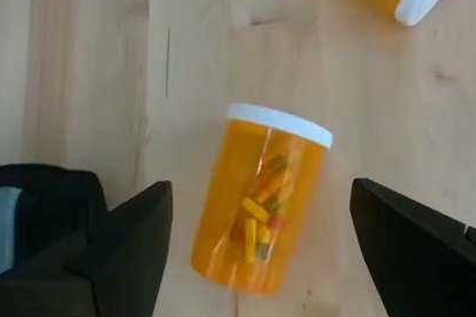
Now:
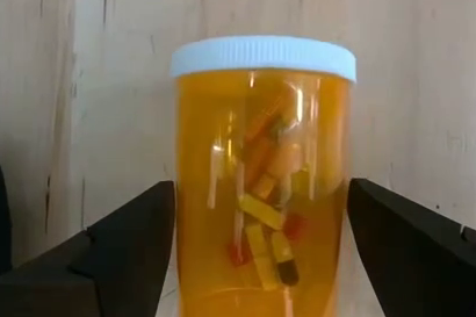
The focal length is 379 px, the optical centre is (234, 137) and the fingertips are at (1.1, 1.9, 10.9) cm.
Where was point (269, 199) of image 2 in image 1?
[264, 203]
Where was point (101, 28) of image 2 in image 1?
[164, 99]
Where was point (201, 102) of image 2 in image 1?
[239, 136]
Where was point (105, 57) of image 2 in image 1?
[167, 117]
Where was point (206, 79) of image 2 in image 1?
[243, 124]
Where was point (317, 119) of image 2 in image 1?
[301, 164]
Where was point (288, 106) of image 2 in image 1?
[286, 153]
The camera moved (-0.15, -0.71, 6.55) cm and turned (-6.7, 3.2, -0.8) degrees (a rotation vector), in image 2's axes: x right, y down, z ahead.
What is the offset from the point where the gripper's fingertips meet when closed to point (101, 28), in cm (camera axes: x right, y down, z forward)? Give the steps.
Same point in image 1: (164, 99)
Lens distortion: small
Without the rotation = (164, 99) rotated by (6.7, -3.2, 0.8) degrees = (141, 52)
Parallax in x = 141 − 101 = 40 px
Pixels from centre = 141 − 234 = -93 px
Depth = (focal length × move right − pixels from centre × move ahead) ÷ parallax = (379 × (-0.15) − (-93) × 6.55) ÷ 40 = (-56.85 − (-609.15)) ÷ 40 = 552.3 ÷ 40 = 13.8 cm
Right of the camera = (x − centre x) × depth ÷ focal length = (101 − 234) × 13.8 ÷ 379 = -4.8 cm
Down from the camera = (y − centre y) × depth ÷ focal length = (28 − 137) × 13.8 ÷ 379 = -4.0 cm
Offset = (right, down, depth) − fingertips = (-4.8, -4.0, 13.8) − (1.1, 1.9, 10.9) = (-5.9, -5.9, 2.9) cm
Between the fingers? no
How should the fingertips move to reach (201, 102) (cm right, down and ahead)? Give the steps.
Same point in image 1: (239, 136)
Lens distortion: too large to triangulate
Depth by eye ≈ 9.3 cm
Right of the camera = (x − centre x) × depth ÷ focal length = (201 − 234) × 9.3 ÷ 379 = -0.8 cm
Down from the camera = (y − centre y) × depth ÷ focal length = (102 − 137) × 9.3 ÷ 379 = -0.9 cm
Offset = (right, down, depth) − fingertips = (-0.8, -0.9, 9.3) − (1.1, 1.9, 10.9) = (-1.9, -2.8, -1.6) cm
Between the fingers? no
